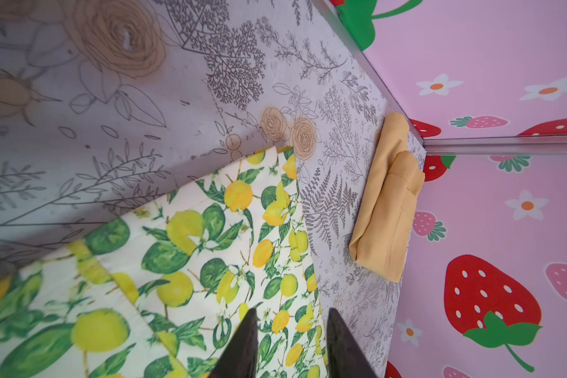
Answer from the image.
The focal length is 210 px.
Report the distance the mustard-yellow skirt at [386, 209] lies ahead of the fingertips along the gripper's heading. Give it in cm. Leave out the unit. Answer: 20.8
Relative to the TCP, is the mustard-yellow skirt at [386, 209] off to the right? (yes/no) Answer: yes
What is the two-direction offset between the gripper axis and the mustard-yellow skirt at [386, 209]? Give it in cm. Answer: 13.9 to the right / 6.7 down
